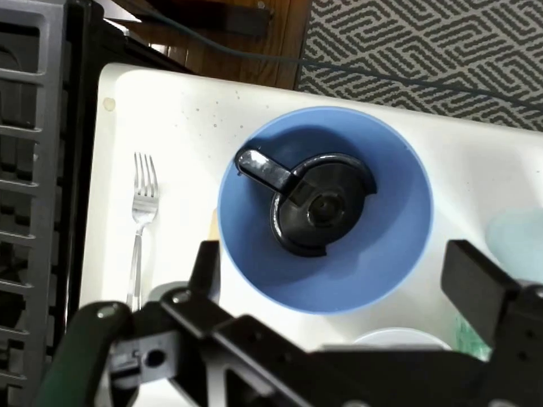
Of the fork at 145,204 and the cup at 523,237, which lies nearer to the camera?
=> the cup
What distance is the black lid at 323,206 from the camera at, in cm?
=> 37.0 cm
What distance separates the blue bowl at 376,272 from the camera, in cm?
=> 36.6 cm
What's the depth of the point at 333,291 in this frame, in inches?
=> 14.4 in
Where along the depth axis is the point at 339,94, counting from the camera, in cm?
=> 132.3 cm
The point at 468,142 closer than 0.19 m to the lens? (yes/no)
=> no
